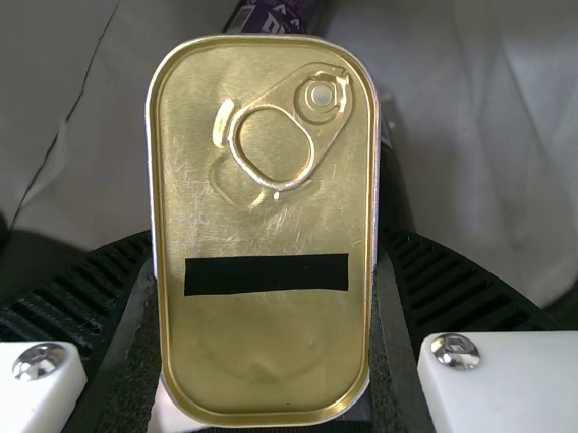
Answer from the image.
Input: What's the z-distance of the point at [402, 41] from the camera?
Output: 12.5 in
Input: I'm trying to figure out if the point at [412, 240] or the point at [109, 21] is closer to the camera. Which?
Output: The point at [412, 240]
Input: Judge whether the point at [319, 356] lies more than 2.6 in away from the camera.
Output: Yes
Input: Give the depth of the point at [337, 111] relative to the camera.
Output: 3.6 in
